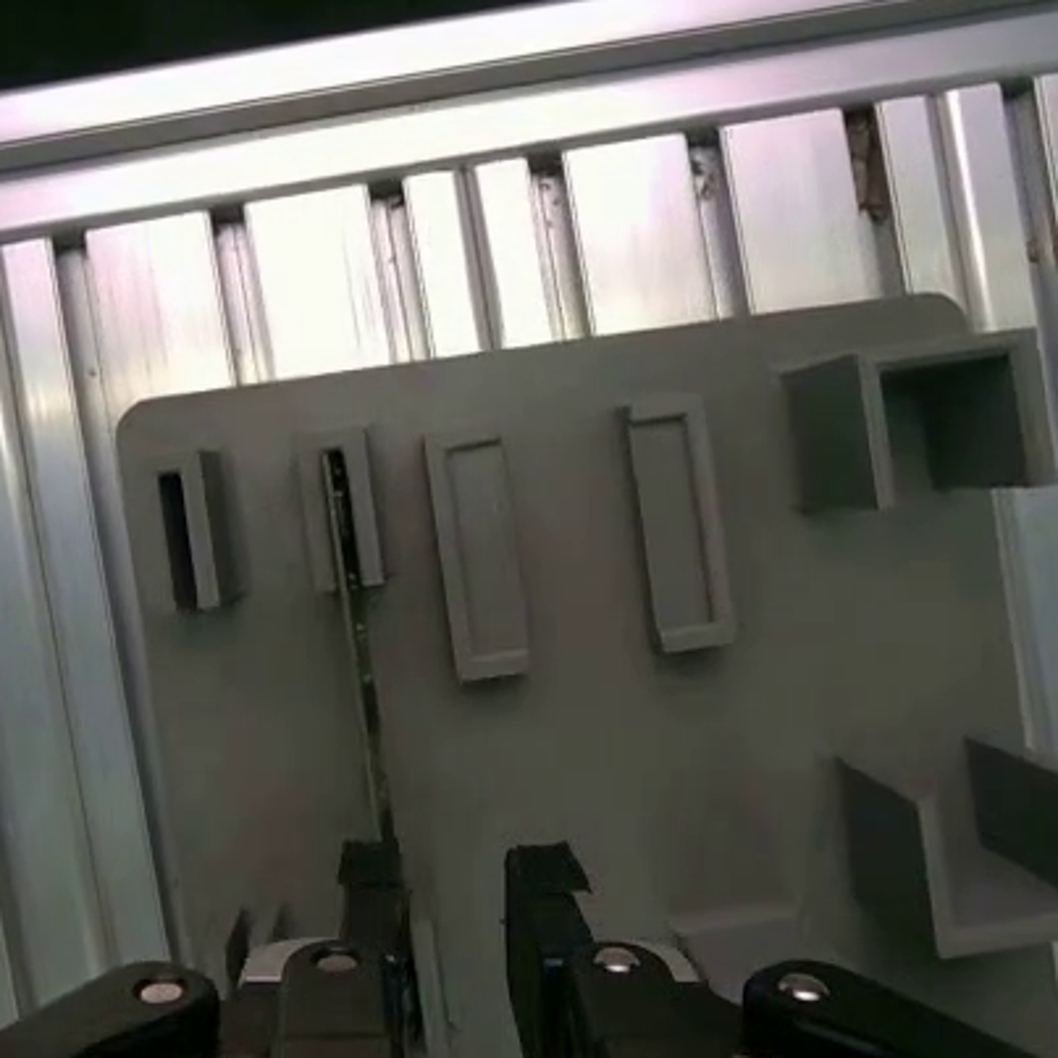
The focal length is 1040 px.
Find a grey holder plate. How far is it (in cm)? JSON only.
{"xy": [623, 673], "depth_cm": 24.7}
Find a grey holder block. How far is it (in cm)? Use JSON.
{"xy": [991, 862], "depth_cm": 23.5}
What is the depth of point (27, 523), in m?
0.258
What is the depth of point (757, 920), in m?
0.245
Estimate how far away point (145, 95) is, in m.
0.255
